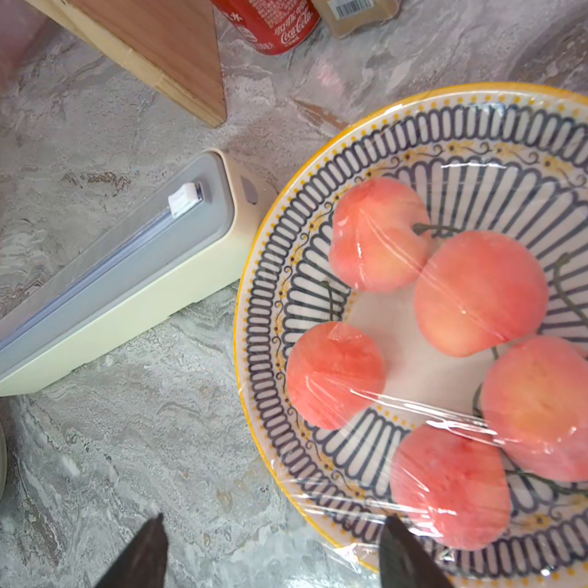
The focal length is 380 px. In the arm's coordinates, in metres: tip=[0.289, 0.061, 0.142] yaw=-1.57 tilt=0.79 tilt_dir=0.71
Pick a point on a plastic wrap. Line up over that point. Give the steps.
Plastic wrap: at (394, 346)
Where the gripper would land: (406, 447)
Offset right in the picture ~ -0.004 m
Offset up in the picture ~ 0.050 m
Picture right, in the arm's axes = (cos(yaw), sin(yaw)) = (cos(-1.57), sin(-1.57)) = (0.001, -1.000)
Picture up, in the arm's axes = (-sin(yaw), cos(yaw)) = (1.000, 0.001)
Move = offset right * picture right + offset up * picture up = -0.004 * (0.001, -1.000) + 0.050 * (1.000, 0.001) = (0.050, 0.004) m
Goal = tip + move = (0.289, 0.061) + (0.050, 0.004) = (0.339, 0.065) m
Distance to move = sqrt(0.050**2 + 0.004**2) = 0.050 m
Lined up already (within 0.02 m)? 0.050 >= 0.02, so no
